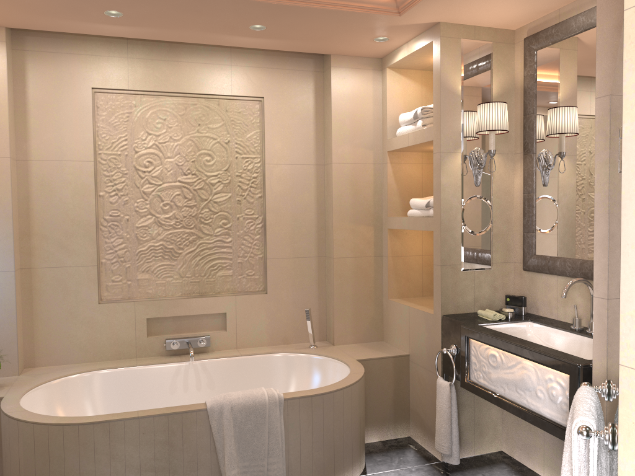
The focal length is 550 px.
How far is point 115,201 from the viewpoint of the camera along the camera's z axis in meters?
3.43

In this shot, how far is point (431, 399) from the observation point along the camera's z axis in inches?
128

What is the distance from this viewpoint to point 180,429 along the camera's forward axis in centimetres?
254

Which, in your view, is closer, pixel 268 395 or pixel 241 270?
pixel 268 395

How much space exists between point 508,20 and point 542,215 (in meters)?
1.10

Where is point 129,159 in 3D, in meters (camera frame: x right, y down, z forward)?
(-1.18, -0.49, 3.45)

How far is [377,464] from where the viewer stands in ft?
10.3

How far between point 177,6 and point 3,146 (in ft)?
4.16

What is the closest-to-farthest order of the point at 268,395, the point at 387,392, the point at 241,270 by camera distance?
the point at 268,395, the point at 387,392, the point at 241,270

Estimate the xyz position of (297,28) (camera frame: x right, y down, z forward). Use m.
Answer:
(-0.11, -1.19, 3.13)

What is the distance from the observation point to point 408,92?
3765 millimetres

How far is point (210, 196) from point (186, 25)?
42.0 inches

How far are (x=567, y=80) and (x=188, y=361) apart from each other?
2691mm

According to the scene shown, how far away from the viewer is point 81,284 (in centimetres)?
337

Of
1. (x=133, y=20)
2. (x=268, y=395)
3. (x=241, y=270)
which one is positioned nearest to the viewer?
(x=268, y=395)

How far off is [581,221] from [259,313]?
206 centimetres

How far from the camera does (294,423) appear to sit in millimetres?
2723

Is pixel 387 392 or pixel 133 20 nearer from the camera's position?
pixel 133 20

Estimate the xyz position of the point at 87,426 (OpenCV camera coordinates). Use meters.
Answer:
(-1.02, 0.83, 2.42)

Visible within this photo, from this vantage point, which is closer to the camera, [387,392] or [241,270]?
[387,392]

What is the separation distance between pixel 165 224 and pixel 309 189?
986 millimetres

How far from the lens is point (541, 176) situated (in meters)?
3.01

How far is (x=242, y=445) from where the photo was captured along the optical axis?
2.60 m
